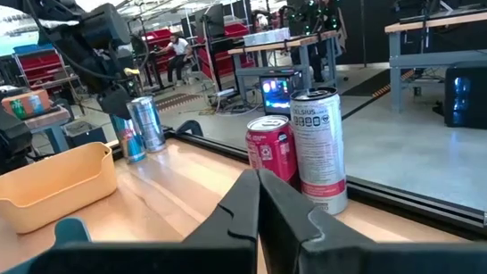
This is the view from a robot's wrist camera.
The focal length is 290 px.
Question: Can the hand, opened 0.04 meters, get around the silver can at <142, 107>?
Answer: No.

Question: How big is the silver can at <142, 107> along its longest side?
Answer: It's about 0.139 meters long.

